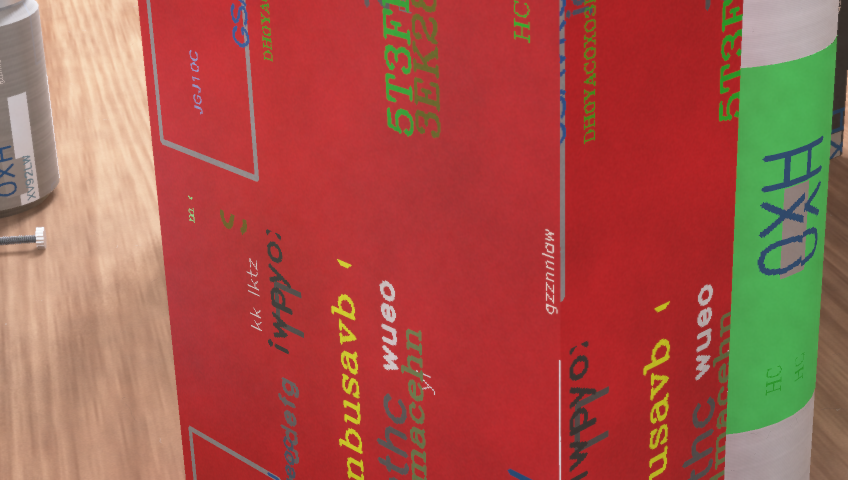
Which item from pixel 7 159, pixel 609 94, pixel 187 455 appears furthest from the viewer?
pixel 7 159

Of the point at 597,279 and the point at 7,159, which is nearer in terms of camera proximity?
the point at 597,279

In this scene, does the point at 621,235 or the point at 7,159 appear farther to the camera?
the point at 7,159

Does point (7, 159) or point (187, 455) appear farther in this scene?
point (7, 159)

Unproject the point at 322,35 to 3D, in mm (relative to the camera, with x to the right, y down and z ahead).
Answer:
(-24, -49, 415)

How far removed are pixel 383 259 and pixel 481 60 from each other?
6.8 cm

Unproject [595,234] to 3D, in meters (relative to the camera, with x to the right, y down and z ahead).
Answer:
(0.038, -0.001, 0.382)

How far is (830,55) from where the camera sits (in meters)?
0.475

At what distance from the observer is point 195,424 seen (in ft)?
1.691

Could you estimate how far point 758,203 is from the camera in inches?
18.60

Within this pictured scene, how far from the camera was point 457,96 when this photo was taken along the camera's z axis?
0.385m

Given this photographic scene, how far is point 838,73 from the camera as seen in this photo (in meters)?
0.797

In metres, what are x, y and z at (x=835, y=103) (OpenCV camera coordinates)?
(0.190, -0.063, 0.802)

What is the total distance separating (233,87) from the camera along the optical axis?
1.473 ft

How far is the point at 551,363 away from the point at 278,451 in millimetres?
123

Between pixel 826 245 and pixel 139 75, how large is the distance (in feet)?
1.386

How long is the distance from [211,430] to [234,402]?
0.019 meters

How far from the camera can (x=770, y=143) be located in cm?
46.7

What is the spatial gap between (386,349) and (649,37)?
0.355 feet

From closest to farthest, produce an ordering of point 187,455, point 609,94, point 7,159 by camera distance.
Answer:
point 609,94, point 187,455, point 7,159

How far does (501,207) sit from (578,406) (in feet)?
0.162

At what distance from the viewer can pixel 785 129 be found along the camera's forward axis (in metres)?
0.468

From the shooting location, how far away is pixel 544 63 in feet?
1.187
